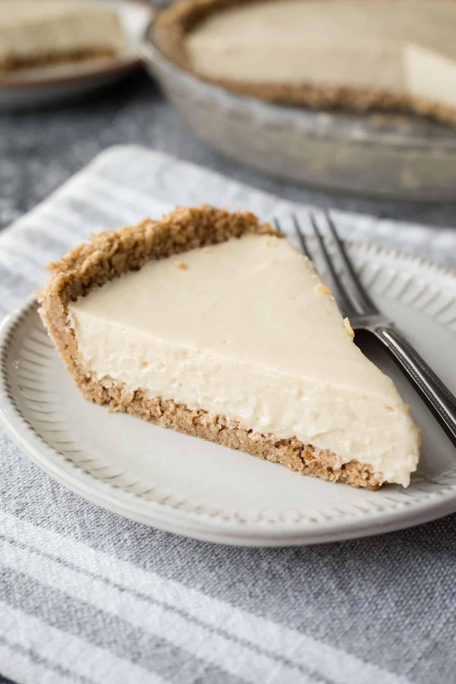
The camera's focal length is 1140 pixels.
What would the slice of cheesecake at pixel (227, 345) measure tip to tip? Judging from the image, the slice of cheesecake at pixel (227, 345) is about 0.115 m long.
Depth of the slice of cheesecake at pixel (227, 345) from the viewer? Looking through the camera, the slice of cheesecake at pixel (227, 345) is about 0.316 m away.
